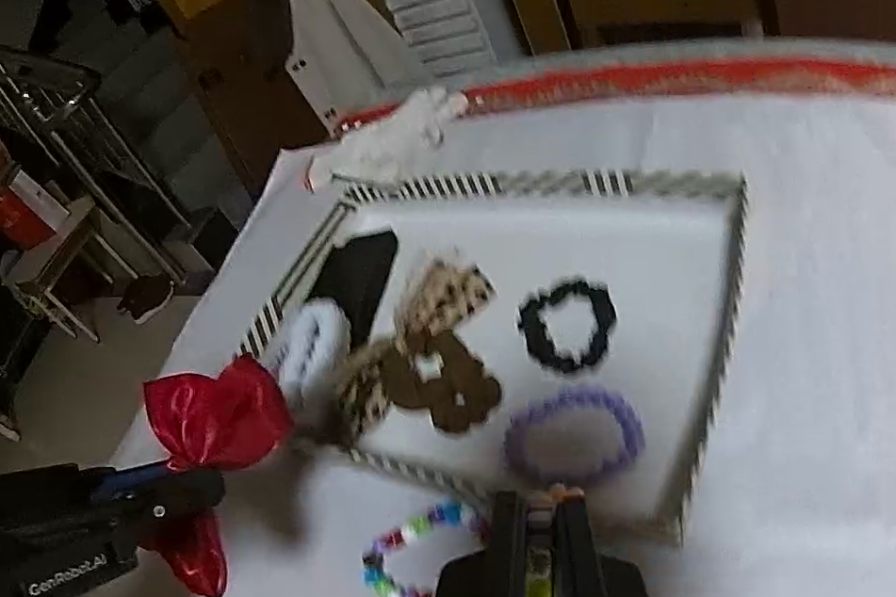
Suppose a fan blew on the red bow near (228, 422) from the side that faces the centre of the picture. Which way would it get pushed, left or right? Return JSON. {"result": "left"}
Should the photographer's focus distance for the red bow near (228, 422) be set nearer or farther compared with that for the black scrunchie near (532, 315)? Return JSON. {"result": "nearer"}
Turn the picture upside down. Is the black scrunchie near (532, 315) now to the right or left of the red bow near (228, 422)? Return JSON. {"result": "left"}
